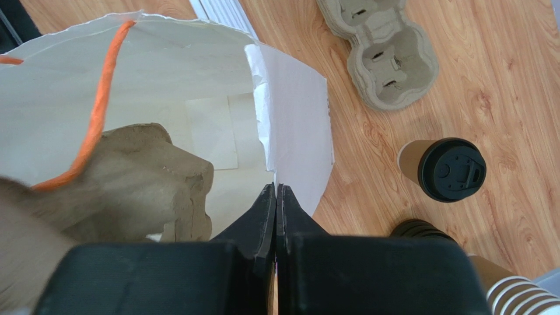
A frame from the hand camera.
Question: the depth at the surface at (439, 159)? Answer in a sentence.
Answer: It's roughly 14.2 inches from the lens.

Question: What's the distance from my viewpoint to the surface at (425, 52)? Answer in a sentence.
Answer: That's 14.6 inches.

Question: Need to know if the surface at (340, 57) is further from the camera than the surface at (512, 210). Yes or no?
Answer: no

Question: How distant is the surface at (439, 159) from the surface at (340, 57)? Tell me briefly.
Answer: Somewhere around 8.0 inches.

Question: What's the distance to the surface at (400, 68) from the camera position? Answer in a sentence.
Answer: It's 16.1 inches away.

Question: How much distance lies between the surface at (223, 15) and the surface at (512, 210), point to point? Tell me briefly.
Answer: Approximately 23.2 inches.

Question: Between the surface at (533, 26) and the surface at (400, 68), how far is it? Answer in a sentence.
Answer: They're about 9.5 inches apart.

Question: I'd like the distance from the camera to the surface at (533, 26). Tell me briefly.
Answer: About 17.5 inches from the camera.

